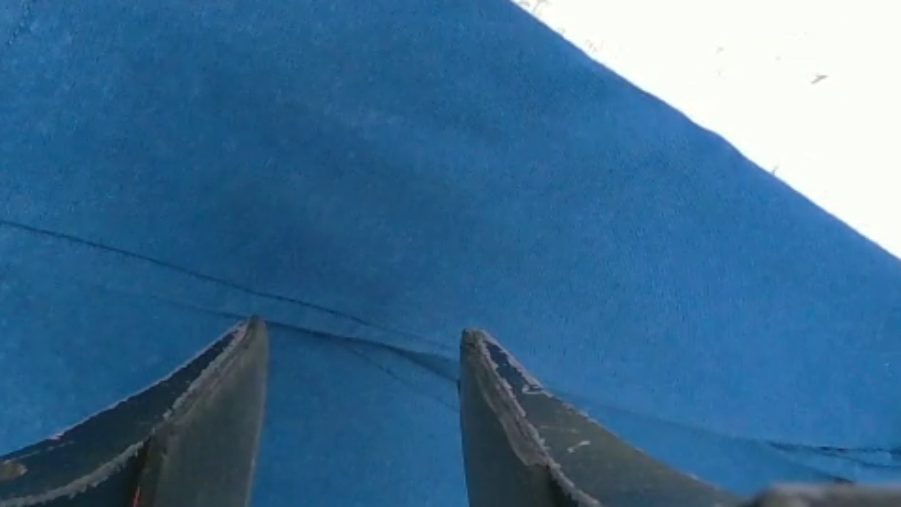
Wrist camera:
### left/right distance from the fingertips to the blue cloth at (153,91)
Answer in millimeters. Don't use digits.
left fifty-four millimetres

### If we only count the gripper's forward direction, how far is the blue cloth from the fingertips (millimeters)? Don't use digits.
sixty-four millimetres

